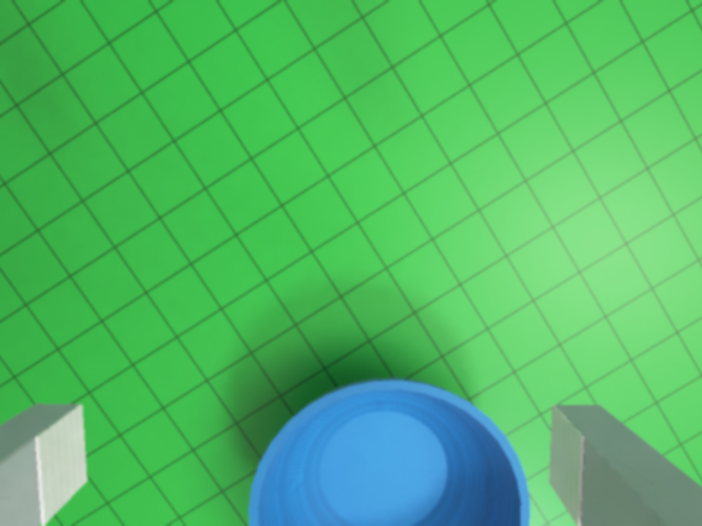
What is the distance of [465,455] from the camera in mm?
209

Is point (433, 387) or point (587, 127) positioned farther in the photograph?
point (587, 127)

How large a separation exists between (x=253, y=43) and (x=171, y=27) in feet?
0.096

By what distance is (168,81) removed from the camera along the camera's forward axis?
0.201 meters

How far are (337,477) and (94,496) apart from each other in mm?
95

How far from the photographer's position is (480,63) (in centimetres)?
20.1

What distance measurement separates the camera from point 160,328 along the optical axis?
0.212 meters

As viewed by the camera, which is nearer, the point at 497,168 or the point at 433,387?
the point at 433,387

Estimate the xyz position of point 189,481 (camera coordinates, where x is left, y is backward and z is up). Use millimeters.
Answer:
(63, -220, -85)

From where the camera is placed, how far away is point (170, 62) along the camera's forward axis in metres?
0.201

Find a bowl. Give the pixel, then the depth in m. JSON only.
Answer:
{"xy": [389, 462], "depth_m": 0.215}

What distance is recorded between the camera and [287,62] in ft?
0.659

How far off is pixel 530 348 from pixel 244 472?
120 millimetres

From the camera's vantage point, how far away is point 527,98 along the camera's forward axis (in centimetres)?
20.3

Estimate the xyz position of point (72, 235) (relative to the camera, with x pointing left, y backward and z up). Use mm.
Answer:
(102, -208, 10)

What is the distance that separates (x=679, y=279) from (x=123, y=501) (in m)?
0.230

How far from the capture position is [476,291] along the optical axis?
211 millimetres
